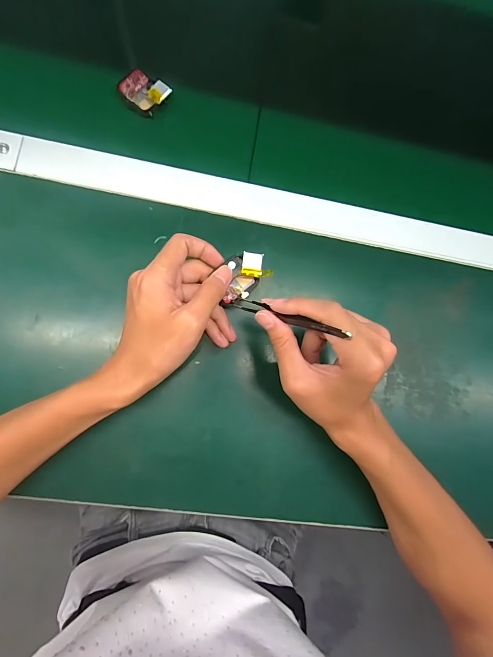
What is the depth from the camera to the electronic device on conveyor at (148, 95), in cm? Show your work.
Opposite edges: (126, 75), (161, 105)
Physical size across the line of sight ≈ 4.8 cm
Apparent size = √((161 - 126)² + (105 - 75)²) = 46 px
Focal length ≈ 330 px
Depth = focal length × physical size / apparent size = 330 × 4.8 / 46 = 34.4 cm
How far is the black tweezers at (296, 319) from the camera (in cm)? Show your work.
Opposite edges: (232, 301), (350, 338)
Physical size across the line of sight ≈ 10.0 cm
Apparent size = √((350 - 232)² + (338 - 301)²) = 124 px
Depth = focal length × physical size / apparent size = 330 × 10.0 / 124 = 26.6 cm
